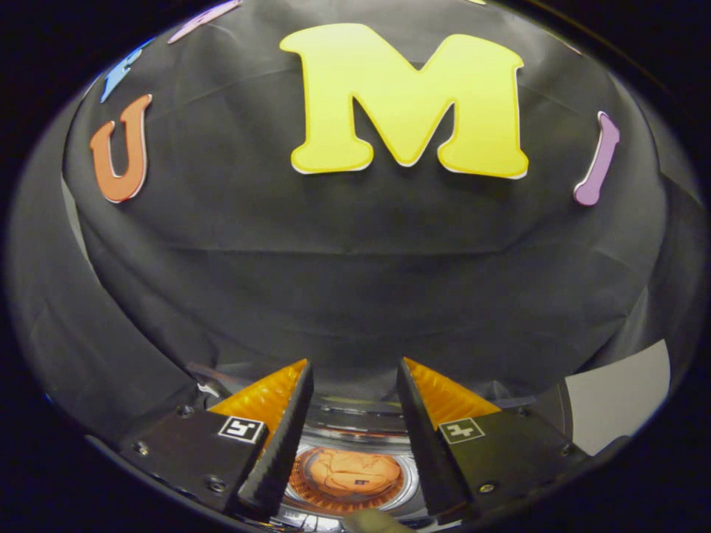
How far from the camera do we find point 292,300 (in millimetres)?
538

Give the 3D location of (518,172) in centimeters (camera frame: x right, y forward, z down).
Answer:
(25.9, 28.6, -17.6)

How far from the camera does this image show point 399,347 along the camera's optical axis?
658 mm

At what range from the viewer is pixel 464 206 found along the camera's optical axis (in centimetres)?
35.4

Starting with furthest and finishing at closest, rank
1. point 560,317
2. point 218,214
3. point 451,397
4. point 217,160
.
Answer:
point 560,317 → point 218,214 → point 217,160 → point 451,397

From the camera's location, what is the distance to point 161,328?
63.1 centimetres

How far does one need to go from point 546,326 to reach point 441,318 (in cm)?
42.0

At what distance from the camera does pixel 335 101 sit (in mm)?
250

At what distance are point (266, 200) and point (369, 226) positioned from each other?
184 millimetres

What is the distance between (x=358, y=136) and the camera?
28.8cm

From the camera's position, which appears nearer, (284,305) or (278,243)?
(278,243)

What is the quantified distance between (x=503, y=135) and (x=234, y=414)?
452 mm

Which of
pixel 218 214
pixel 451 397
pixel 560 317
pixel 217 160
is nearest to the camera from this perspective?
pixel 451 397

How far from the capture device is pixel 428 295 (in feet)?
1.65

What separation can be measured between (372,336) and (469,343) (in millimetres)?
312

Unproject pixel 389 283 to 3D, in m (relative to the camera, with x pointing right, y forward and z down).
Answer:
(0.070, 0.486, 0.041)

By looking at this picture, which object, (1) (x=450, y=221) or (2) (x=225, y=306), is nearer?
(1) (x=450, y=221)

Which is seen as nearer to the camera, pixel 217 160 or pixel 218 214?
pixel 217 160

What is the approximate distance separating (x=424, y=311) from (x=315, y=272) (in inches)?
10.86

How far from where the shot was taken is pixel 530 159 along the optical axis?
27.7cm

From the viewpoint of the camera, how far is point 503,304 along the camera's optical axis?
0.52 metres

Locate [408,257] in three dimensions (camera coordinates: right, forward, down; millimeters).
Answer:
(98, 436, -20)

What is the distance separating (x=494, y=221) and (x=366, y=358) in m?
0.59
